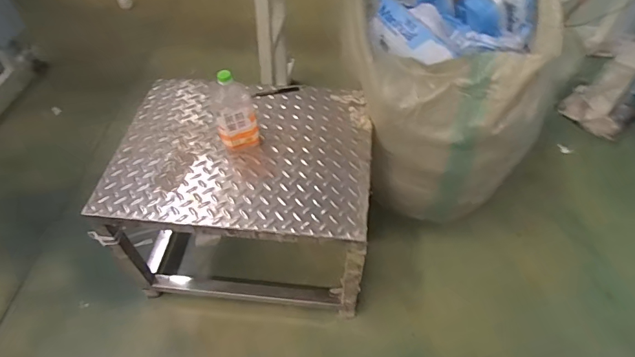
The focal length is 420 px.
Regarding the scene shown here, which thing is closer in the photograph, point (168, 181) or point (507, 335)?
point (168, 181)

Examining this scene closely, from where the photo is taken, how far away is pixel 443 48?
3.397 ft

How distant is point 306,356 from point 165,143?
712 mm

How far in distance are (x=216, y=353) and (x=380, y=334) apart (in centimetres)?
48.4

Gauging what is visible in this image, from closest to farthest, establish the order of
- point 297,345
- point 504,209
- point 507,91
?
point 507,91 < point 297,345 < point 504,209

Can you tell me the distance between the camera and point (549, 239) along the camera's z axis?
135.6cm

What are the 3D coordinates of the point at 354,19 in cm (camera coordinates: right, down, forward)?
(9.4, -40.4, 105.9)

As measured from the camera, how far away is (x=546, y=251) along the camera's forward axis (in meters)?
1.345

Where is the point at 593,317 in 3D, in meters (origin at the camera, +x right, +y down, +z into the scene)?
(0.826, 0.414, 1.247)

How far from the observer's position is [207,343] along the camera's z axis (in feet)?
4.030

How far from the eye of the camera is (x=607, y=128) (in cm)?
165.8

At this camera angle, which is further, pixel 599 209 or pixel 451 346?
pixel 599 209

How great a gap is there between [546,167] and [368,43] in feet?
3.171

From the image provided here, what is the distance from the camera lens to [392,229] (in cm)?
139.2

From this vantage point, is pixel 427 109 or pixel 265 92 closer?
pixel 427 109

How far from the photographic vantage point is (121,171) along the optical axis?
1.052m

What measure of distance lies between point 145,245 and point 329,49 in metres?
1.271

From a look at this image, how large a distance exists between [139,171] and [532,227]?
3.984ft

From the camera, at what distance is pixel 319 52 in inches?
80.34

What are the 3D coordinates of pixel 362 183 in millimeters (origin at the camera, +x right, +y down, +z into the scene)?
(109, 12, 1008)

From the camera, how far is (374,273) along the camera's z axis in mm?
1320

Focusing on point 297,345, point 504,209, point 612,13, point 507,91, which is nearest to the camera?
point 507,91

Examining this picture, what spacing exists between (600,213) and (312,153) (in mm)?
1140
